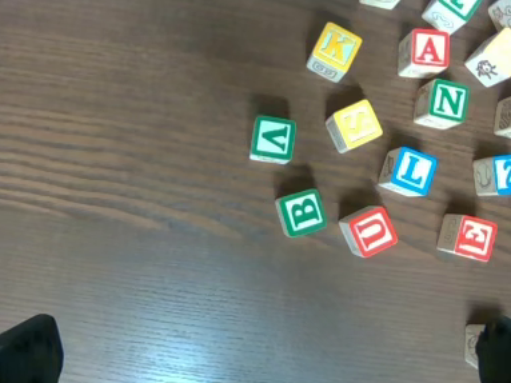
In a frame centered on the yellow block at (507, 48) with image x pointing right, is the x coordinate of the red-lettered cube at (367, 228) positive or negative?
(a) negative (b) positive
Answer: a
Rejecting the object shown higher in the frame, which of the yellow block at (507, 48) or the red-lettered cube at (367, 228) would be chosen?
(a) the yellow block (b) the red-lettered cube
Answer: b
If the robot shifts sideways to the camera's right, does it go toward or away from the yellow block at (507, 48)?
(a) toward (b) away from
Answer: a
